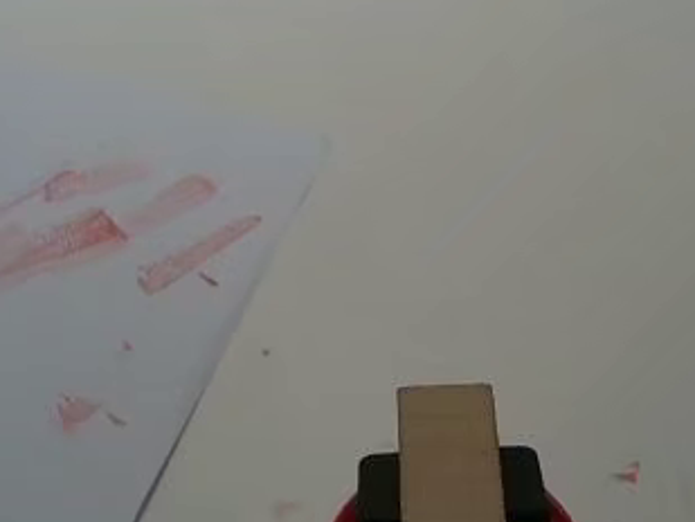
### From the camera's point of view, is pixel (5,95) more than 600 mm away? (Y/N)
N

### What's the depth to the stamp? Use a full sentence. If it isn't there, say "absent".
In camera coordinates, the stamp has a depth of 145 mm.

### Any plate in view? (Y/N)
N

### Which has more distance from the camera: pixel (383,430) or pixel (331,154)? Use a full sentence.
Seen from the camera, of pixel (331,154) and pixel (383,430) the further one is pixel (331,154).

